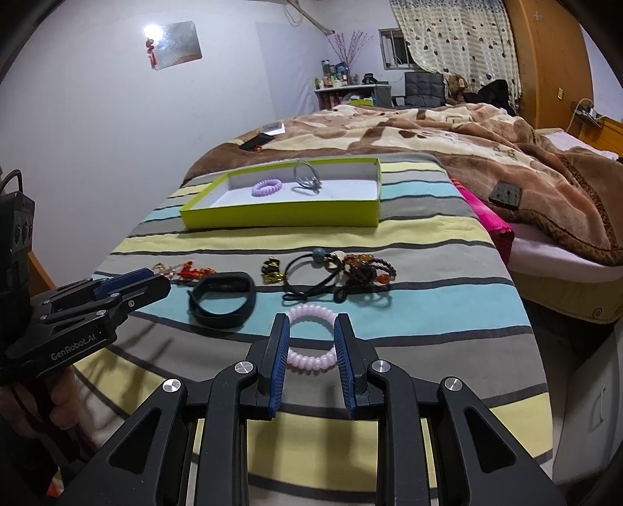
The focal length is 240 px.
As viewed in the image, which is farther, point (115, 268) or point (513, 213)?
point (513, 213)

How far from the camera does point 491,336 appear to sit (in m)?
0.13

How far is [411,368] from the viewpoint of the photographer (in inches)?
5.06

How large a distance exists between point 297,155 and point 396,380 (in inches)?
28.31

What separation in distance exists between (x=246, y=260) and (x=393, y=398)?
21.0 cm

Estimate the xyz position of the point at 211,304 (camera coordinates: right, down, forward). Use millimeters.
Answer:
(-89, 39, 203)

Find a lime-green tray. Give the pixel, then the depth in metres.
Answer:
[280,216], 0.272 metres

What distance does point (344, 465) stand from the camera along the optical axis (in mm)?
91

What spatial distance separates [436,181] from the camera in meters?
0.31

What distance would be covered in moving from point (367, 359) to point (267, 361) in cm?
3.8

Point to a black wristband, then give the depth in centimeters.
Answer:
(221, 297), 20.8 centimeters

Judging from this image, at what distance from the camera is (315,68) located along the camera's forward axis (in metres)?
2.04

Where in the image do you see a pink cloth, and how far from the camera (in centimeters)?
(486, 217), 35.4 centimeters

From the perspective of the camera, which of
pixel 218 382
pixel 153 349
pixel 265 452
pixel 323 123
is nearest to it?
pixel 218 382

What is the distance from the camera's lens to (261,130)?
39.87 inches

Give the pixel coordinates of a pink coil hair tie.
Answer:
(311,336)

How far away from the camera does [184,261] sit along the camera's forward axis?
0.873ft

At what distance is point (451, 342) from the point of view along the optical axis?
13.4cm

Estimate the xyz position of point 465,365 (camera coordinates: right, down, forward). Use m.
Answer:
(0.099, 0.066, 0.119)

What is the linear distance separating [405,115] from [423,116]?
9.7cm

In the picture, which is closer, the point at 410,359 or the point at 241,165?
the point at 410,359
